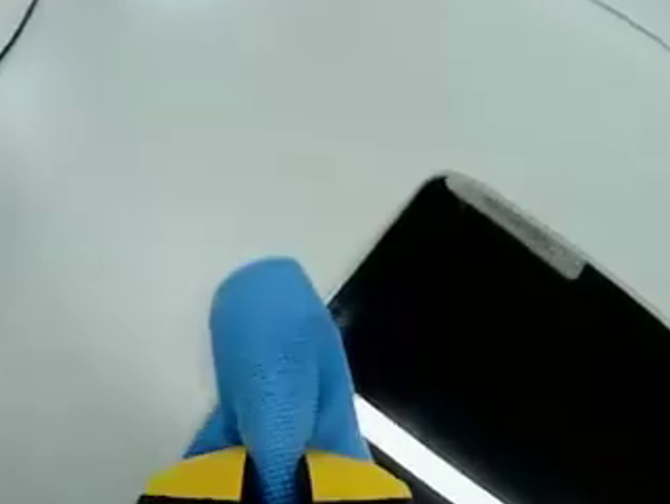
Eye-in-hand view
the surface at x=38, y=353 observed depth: 142 mm
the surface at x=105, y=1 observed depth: 281 mm
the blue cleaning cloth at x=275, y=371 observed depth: 116 mm
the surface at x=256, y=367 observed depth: 117 mm
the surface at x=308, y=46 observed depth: 238 mm
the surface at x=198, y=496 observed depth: 76 mm
